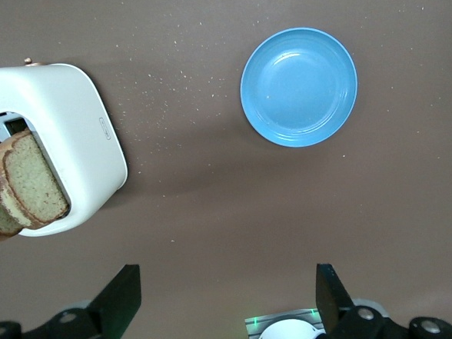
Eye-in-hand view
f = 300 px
Prompt: When adding a border on one side to centre the toaster, which side is left without a border, right or left?
Response: Right.

Prompt: To set a sponge in the same half of the image as the blue plate at (300, 77), should the robot put it in the right or left half?
Response: Right.

Prompt: Is the pixel column number of the blue plate at (300, 77) lower than that of the image's centre column?
Response: No.

Prompt: Which side of the toaster do I nudge, left or right, so it ends up closer to the middle of the image?
Response: Left.

